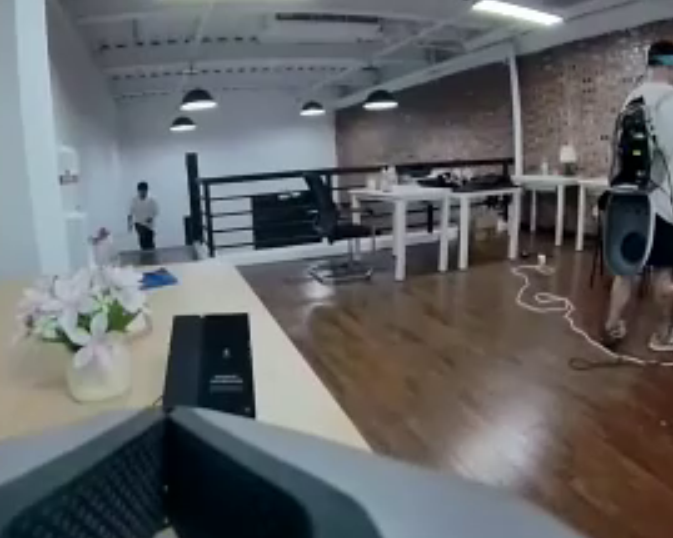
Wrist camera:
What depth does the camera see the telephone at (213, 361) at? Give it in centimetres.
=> 48.9 cm
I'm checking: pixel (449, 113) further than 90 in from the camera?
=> yep
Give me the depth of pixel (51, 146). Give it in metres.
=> 1.421 m
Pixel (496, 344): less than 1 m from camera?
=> nope
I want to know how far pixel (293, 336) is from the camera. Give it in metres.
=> 2.393 m
